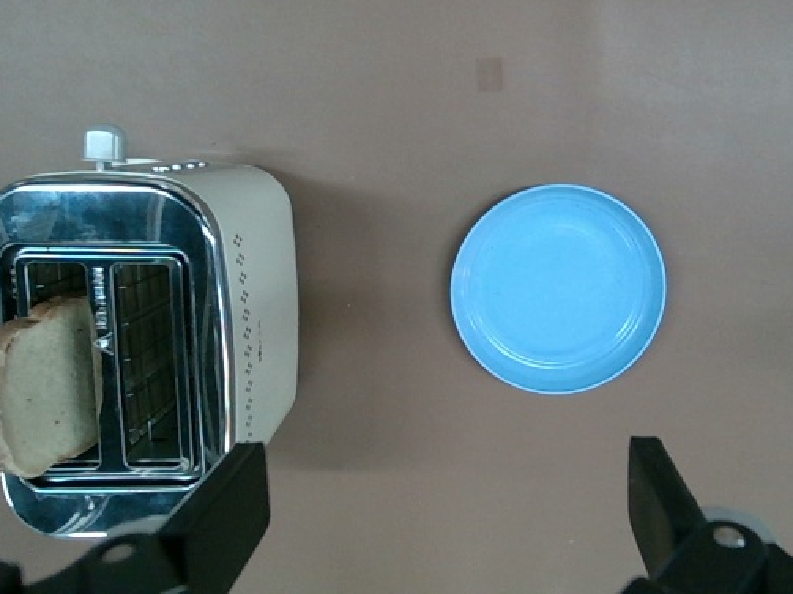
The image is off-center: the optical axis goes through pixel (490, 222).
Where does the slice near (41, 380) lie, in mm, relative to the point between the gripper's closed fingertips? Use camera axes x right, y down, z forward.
(-266, 35, 208)
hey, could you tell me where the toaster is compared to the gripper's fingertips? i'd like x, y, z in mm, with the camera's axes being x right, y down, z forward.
(-185, -46, 216)
